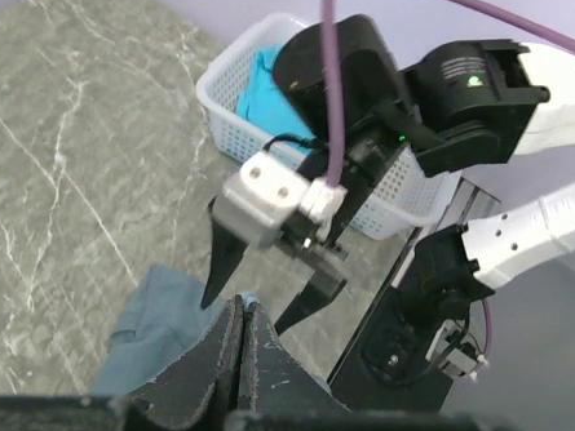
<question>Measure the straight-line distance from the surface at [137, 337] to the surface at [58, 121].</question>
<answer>0.327 metres</answer>
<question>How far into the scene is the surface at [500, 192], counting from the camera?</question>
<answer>0.829 metres</answer>
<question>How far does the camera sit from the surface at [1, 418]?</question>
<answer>0.031 metres</answer>
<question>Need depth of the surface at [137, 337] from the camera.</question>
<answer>0.534 metres</answer>
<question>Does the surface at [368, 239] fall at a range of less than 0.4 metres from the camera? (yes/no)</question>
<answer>no</answer>
